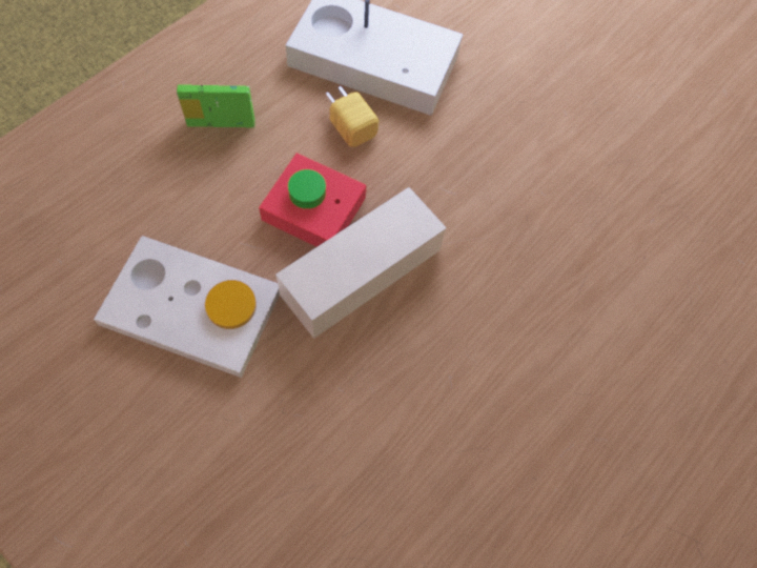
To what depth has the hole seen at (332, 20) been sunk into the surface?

about 15 mm

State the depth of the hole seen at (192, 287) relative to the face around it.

about 5 mm

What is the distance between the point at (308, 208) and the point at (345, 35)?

about 180 mm

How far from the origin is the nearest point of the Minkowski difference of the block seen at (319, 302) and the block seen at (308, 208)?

about 5 mm

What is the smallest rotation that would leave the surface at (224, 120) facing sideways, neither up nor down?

about 0°

